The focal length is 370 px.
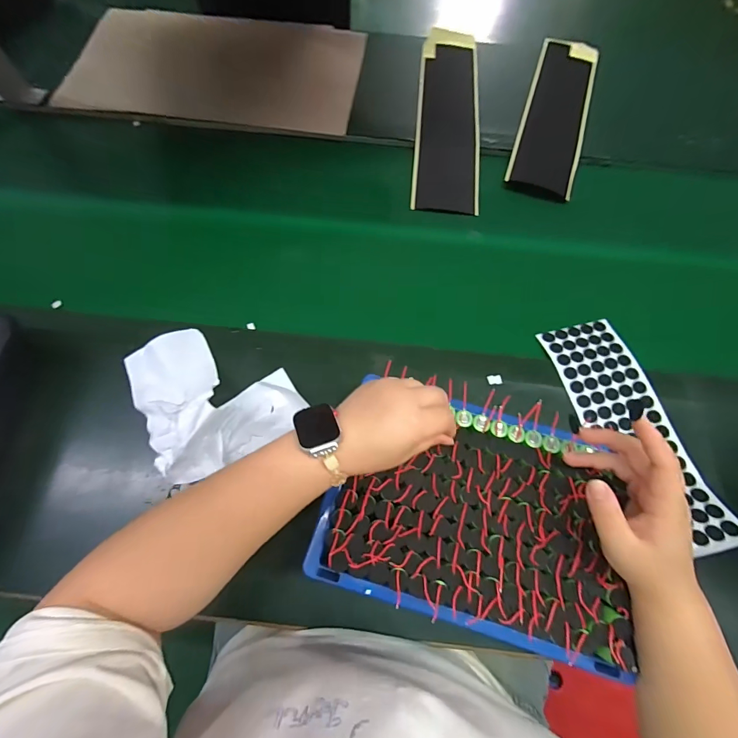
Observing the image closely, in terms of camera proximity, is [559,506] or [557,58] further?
[557,58]

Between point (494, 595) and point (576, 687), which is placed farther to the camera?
point (576, 687)

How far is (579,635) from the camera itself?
0.317m

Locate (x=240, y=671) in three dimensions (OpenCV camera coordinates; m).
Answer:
(-0.115, 0.270, 0.333)

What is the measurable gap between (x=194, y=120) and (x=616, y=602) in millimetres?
1019

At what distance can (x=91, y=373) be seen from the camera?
1.729 ft

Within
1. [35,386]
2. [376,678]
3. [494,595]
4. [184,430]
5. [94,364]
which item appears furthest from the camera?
[94,364]

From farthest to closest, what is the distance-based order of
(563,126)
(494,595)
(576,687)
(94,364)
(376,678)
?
1. (563,126)
2. (576,687)
3. (94,364)
4. (494,595)
5. (376,678)

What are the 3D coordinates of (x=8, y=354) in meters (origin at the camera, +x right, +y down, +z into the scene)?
(-0.407, -0.017, 0.421)

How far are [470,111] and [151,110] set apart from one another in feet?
2.064

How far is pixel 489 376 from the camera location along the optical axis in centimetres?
49.3

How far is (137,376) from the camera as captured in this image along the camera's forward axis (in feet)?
1.567

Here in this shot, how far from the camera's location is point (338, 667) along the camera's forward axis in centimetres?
28.7

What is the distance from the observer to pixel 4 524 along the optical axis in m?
0.447

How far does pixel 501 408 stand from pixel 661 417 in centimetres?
25.2

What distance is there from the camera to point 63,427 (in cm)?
49.8

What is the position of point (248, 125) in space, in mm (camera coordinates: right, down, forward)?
(-252, -509, 779)

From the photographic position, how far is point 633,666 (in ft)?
1.049

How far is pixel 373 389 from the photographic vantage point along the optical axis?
12.98 inches

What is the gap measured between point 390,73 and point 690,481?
1.221m

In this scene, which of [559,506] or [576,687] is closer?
[559,506]

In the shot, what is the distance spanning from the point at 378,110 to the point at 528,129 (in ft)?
1.985

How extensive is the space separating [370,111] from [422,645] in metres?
1.291
